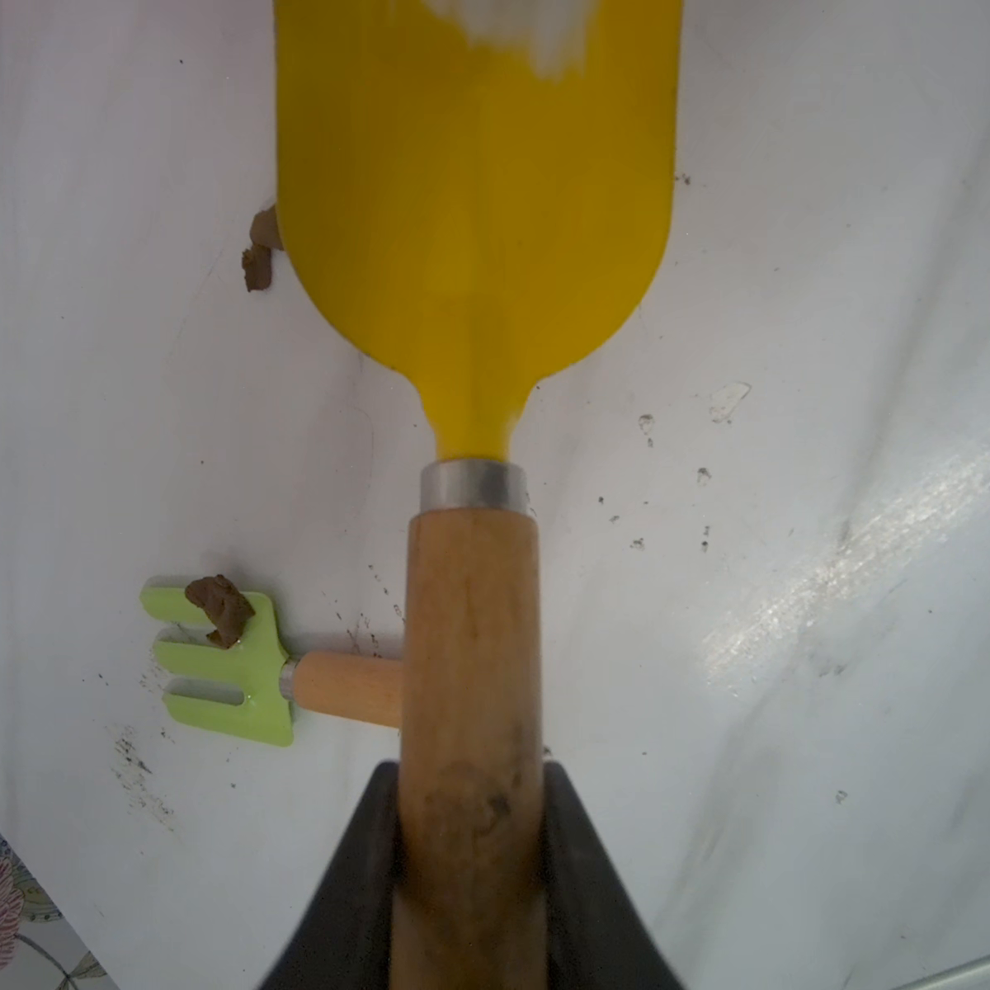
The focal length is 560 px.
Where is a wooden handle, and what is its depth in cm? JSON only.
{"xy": [469, 898], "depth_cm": 6.9}
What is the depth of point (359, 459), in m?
0.219
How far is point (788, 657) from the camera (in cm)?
18.0
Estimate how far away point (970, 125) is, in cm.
13.6
